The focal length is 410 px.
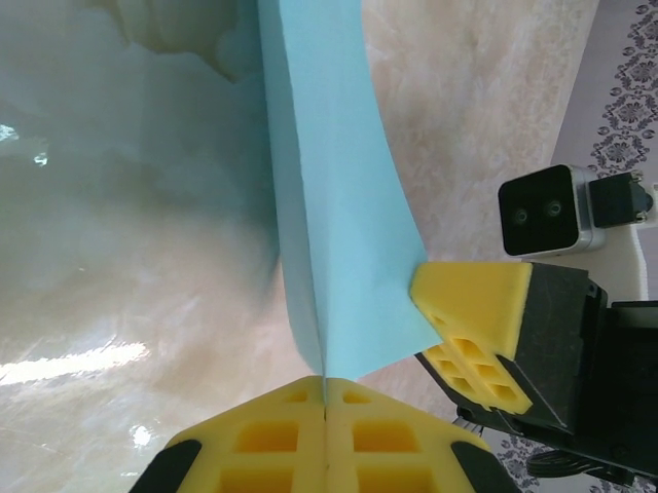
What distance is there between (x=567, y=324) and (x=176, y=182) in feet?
0.420

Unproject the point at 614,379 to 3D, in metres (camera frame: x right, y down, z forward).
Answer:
(0.097, 0.043, 0.133)

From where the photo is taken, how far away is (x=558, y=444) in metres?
0.140

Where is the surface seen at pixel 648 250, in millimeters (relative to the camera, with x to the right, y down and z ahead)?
(464, 0, 570)

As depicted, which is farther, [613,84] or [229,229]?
[613,84]

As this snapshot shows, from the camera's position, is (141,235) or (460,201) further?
(460,201)

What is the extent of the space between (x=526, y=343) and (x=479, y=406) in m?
0.056

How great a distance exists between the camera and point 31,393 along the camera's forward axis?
0.106 m

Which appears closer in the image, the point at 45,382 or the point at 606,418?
the point at 45,382

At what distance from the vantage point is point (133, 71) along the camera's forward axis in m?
0.104

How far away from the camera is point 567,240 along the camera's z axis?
165mm

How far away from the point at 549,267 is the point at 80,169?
134mm

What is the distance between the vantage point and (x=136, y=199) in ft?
0.374

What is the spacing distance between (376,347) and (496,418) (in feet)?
0.231

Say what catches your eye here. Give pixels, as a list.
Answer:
- sheet (334,236)

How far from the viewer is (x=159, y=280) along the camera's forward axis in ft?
0.417

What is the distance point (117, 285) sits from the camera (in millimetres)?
116

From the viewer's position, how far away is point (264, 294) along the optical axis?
0.168m
